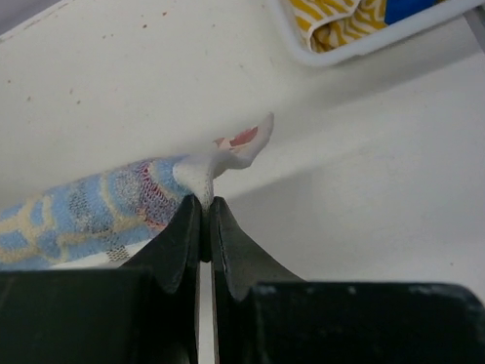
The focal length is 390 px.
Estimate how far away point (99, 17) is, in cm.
64.0
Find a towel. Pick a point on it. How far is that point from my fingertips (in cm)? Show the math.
Where the fingertips would meet: pixel (206, 205), depth ≈ 14.9 cm
Towel: pixel (107, 214), depth ≈ 15.7 cm
Forward = object depth - fingertip depth = 15.7 - 14.9 = 0.8 cm
Right of the fingertips ≈ -4.0 cm
Down from the fingertips ≈ 0.4 cm
Distance = √(forward² + right² + down²) = √(0.8² + (-4.0)² + 0.4²) = 4.1 cm
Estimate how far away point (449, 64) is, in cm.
43.5
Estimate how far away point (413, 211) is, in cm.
41.9
